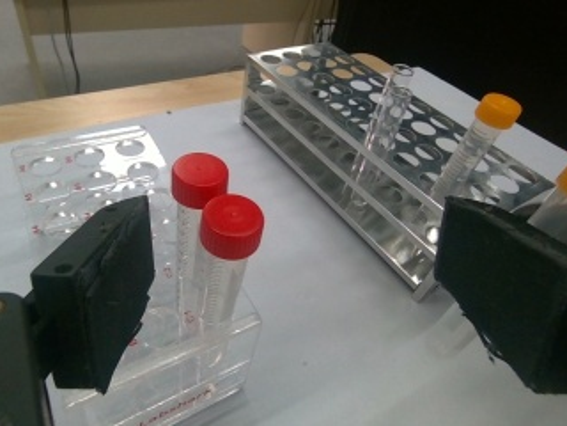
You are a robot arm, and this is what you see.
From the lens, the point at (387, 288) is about 11.0 inches away.
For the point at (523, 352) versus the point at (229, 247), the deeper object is the point at (229, 247).
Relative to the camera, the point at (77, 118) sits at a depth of 15.3 inches.
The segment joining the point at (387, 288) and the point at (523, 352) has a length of 8.0 inches.
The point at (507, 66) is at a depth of 41.3 inches.
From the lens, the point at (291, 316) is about 9.7 inches away.
